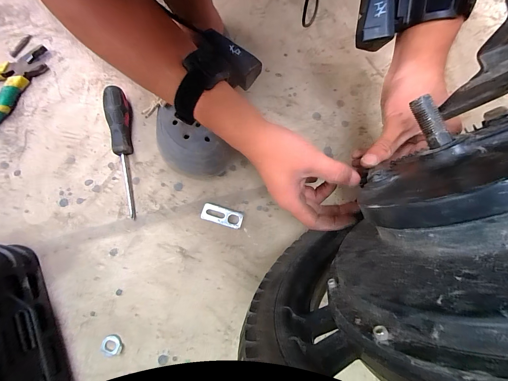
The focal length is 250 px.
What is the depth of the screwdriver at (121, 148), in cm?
37.4
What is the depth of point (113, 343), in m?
0.327
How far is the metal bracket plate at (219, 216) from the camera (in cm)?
36.0
